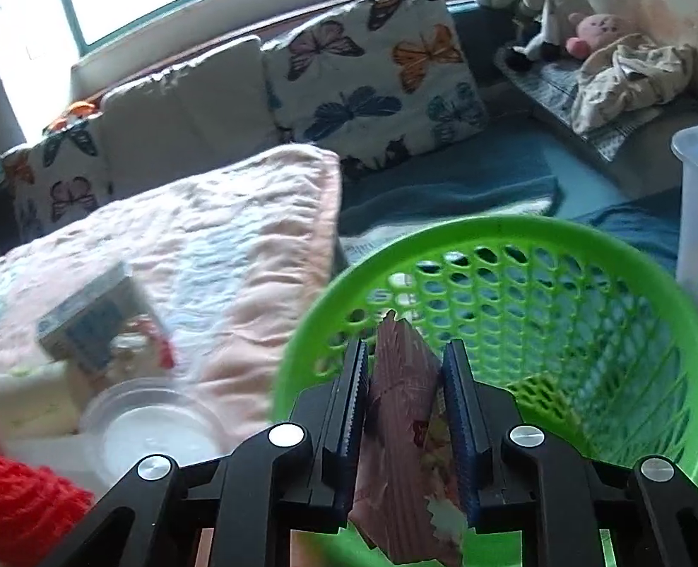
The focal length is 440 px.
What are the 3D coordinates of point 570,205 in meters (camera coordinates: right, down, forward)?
(0.446, -0.154, 0.790)

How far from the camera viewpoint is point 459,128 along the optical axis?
113.7cm

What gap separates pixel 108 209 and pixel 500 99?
1.10m

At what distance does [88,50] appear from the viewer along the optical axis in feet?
5.82

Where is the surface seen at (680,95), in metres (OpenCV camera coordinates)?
(0.661, -0.369, 0.627)

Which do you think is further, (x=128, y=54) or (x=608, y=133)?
(x=128, y=54)

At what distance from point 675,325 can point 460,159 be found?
36.44 inches

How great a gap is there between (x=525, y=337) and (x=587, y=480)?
0.33 meters

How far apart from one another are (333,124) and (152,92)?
0.58 metres

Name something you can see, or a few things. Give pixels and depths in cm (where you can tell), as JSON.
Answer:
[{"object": "clear plastic bowl", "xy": [154, 426]}, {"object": "pink wrapper", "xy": [410, 444], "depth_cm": 10.2}]

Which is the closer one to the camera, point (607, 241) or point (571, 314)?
point (607, 241)

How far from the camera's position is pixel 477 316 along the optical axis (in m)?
0.37

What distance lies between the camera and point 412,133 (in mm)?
1126

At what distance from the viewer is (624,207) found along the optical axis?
0.72 meters

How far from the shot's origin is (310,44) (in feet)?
3.47

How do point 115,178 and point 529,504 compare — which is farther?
point 115,178

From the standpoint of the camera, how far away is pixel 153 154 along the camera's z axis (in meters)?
1.18

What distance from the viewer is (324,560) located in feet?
0.62
